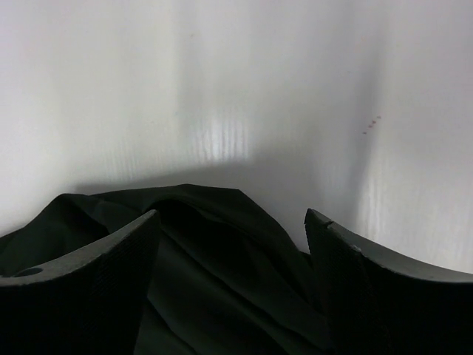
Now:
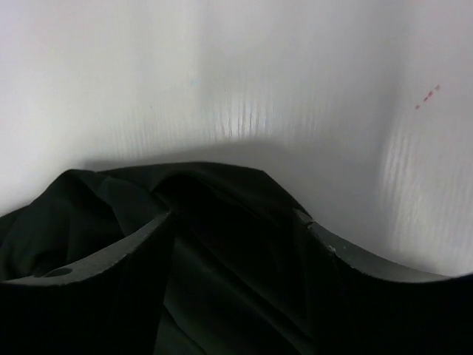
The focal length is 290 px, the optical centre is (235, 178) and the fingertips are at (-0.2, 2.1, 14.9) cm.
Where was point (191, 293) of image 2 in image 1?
[183, 299]
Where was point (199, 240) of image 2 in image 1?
[188, 252]
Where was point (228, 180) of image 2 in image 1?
[212, 199]
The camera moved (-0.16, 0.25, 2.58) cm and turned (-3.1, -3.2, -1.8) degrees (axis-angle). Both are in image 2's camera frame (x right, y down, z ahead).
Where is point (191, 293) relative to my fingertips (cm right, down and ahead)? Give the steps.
Same point in image 1: (183, 299)
Lens distortion: small, but there's too little parallax to triangulate reliably
Depth by eye: about 17.1 cm
Right of the camera = (x - centre x) * depth / focal length = (191 - 235) * 17.1 / 290 = -2.6 cm
Down from the camera = (y - centre y) * depth / focal length = (293 - 178) * 17.1 / 290 = 6.8 cm
Offset = (right, down, depth) - fingertips = (-2.6, 6.8, 17.1) - (-0.2, 2.1, 14.9) = (-2.4, 4.7, 2.2) cm
Between the fingers? no
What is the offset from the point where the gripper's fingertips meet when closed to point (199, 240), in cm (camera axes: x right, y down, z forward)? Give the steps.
Same point in image 1: (188, 252)
Lens distortion: small
With the camera's turn undone = (188, 252) rotated by (3.1, 3.2, 1.8) degrees = (203, 234)
Shift in y = 234 - 240 = -6 px, too small to triangulate
Depth by eye: about 17.8 cm
Right of the camera = (x - centre x) * depth / focal length = (199 - 235) * 17.8 / 290 = -2.2 cm
Down from the camera = (y - centre y) * depth / focal length = (240 - 178) * 17.8 / 290 = 3.8 cm
Offset = (right, down, depth) - fingertips = (-2.2, 3.8, 17.8) - (-0.2, 2.1, 14.9) = (-2.0, 1.7, 2.9) cm
Between the fingers? no
